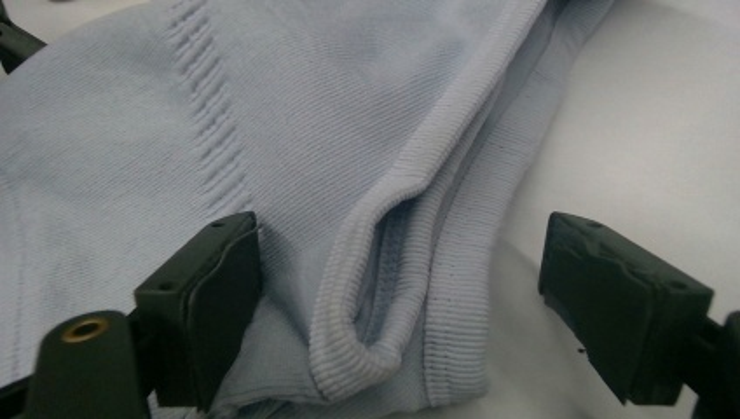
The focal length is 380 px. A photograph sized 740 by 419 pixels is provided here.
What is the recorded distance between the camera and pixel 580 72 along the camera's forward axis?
13.7cm

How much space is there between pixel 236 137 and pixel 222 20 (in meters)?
0.049

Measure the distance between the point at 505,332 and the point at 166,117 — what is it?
0.449 feet

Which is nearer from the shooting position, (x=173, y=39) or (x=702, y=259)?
(x=702, y=259)

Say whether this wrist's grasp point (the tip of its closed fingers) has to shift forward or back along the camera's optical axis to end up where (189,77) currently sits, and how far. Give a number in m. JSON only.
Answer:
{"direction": "forward", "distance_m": 0.029}

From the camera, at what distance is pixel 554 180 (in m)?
0.119

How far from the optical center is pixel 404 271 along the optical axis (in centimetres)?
8.6

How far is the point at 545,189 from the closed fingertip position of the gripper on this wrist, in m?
0.048

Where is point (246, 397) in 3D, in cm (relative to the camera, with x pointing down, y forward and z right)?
(4.1, 8.3, -2.7)

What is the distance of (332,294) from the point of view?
0.263 feet

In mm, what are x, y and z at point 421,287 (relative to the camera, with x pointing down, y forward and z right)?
(17, 85, 12)

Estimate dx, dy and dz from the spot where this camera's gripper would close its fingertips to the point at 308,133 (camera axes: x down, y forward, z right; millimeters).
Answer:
(-30, 4, -28)

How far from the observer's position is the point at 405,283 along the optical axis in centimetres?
8.5

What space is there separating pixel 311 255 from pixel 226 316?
1.09 inches

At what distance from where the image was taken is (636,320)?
62mm

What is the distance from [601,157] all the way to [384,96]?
72 millimetres

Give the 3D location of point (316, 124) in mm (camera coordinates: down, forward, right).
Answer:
(-26, 117, -16)

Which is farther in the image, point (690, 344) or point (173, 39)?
point (173, 39)

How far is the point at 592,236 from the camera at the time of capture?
0.074 m

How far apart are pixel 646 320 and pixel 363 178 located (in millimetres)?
68

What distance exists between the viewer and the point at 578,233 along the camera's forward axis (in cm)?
7.6

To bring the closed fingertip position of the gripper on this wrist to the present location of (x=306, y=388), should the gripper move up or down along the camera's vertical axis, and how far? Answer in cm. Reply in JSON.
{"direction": "down", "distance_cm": 3.3}

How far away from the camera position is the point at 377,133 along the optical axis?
10.9cm

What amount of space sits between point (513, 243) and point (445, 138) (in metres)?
0.036

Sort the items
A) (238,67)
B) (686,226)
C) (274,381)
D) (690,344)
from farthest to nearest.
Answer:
(238,67) → (686,226) → (274,381) → (690,344)

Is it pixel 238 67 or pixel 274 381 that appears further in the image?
pixel 238 67

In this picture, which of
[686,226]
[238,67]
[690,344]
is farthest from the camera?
[238,67]
